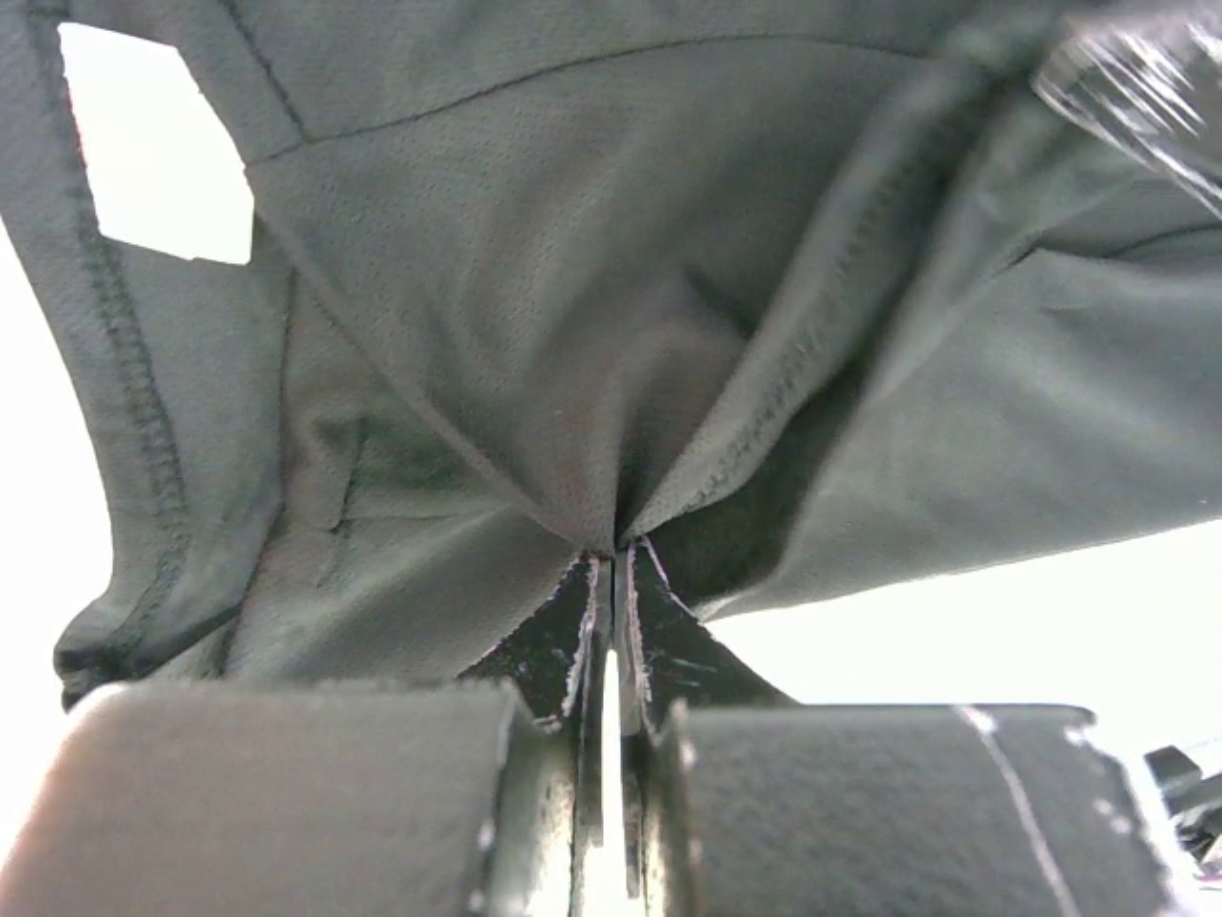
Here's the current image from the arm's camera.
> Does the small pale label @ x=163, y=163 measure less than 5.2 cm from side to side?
Yep
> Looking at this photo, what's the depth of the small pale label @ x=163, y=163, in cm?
The small pale label @ x=163, y=163 sits about 12.0 cm away.
